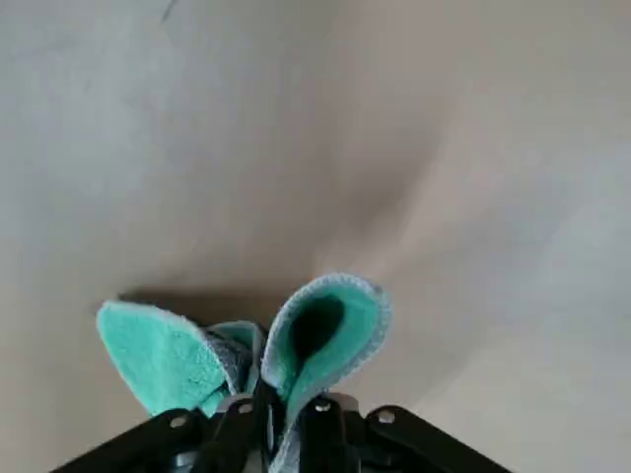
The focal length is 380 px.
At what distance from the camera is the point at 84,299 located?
0.783ft

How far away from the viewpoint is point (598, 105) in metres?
0.12

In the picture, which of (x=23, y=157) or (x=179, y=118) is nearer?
(x=179, y=118)

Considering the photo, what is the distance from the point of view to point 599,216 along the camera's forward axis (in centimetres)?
13.2

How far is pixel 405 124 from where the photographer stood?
13.8cm

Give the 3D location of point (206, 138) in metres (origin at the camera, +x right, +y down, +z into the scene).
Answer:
(-0.048, -0.043, 0.165)

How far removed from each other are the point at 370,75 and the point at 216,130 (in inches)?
2.69

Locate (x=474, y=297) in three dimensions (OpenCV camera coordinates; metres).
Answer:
(0.066, 0.025, 0.159)

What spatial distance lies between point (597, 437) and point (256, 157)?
19.6 centimetres

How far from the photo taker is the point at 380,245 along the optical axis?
16.2 cm

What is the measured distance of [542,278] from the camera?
5.80 inches

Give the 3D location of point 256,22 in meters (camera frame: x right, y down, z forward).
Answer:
(-0.022, -0.079, 0.138)

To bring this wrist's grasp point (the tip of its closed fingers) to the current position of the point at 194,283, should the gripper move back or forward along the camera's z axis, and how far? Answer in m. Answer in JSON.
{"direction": "forward", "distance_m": 0.048}

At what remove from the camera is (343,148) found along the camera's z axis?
0.488 feet

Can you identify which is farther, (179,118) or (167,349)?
(167,349)

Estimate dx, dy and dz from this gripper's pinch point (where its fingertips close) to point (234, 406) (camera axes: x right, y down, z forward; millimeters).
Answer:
(-15, -7, -47)

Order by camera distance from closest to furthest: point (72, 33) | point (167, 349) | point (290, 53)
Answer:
1. point (290, 53)
2. point (72, 33)
3. point (167, 349)

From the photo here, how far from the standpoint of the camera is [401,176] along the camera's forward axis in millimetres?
147

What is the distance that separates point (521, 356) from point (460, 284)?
0.04m

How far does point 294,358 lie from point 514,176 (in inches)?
3.94

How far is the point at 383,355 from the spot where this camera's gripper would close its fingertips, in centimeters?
5.2

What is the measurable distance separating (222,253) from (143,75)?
0.09 metres

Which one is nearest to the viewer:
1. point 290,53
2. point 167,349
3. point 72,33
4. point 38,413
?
point 290,53

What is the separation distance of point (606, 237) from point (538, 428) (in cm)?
10.0

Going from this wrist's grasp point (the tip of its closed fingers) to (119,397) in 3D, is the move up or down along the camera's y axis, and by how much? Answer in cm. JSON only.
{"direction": "down", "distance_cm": 6.2}

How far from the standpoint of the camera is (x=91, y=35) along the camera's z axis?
159 millimetres
